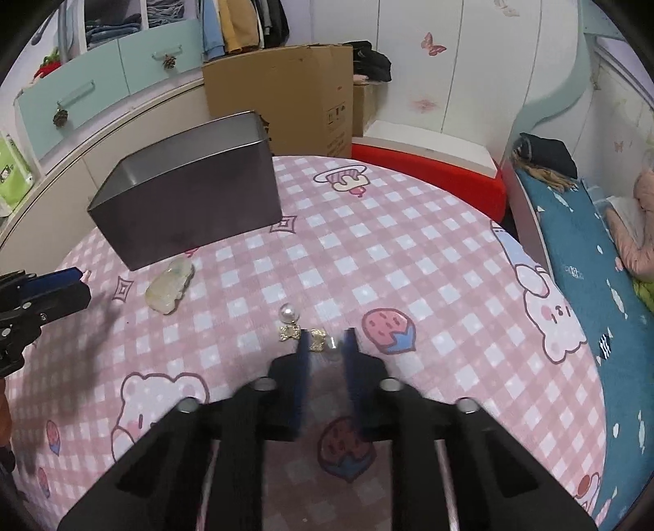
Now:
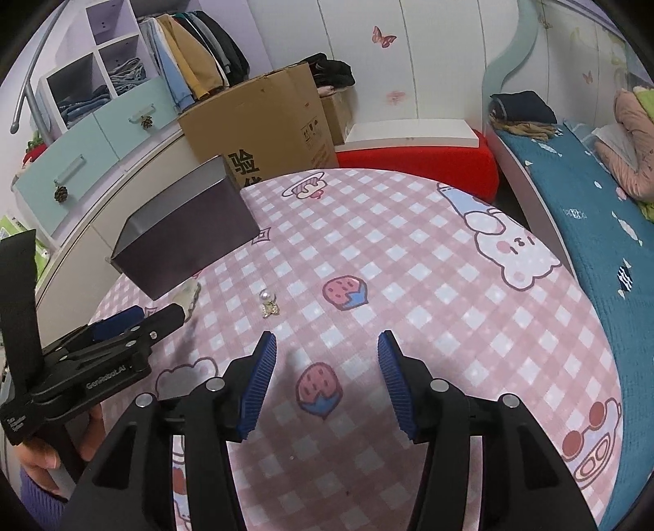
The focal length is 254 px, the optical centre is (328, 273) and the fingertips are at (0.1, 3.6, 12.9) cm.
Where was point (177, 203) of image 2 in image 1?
[191, 156]
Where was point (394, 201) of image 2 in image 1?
[447, 229]
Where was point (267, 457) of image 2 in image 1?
[272, 516]
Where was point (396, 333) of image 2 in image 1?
[441, 391]
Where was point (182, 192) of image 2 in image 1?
[200, 145]
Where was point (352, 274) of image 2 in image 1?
[399, 309]
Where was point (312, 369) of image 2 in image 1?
[341, 422]
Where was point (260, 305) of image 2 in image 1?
[277, 322]
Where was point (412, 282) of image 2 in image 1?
[464, 334]
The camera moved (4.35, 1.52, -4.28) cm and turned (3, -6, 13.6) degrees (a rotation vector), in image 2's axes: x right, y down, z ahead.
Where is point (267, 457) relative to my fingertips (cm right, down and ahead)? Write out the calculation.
Match in image 1: (272, 516)
Lens distortion: too large to triangulate
Depth ≈ 11.2 cm
Right of the camera ≈ -3.4 cm
Down from the camera ≈ 10.4 cm
From the fingertips = (right, down, depth) - fingertips = (-3.4, 10.4, 11.2) - (0.1, 3.6, 12.9) = (-3.5, 6.8, -1.7) cm
Would closing now pinch that exact spot? no
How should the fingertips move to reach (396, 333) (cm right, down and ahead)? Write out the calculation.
Match in image 1: (441, 391)
Lens distortion: too large to triangulate
Depth ≈ 14.3 cm
Right of the camera ≈ 4.0 cm
Down from the camera ≈ 3.5 cm
From the fingertips = (right, down, depth) - fingertips = (4.0, 3.5, 14.3) - (0.1, 3.6, 12.9) = (3.9, -0.1, 1.4) cm
Would closing now pinch that exact spot? maybe
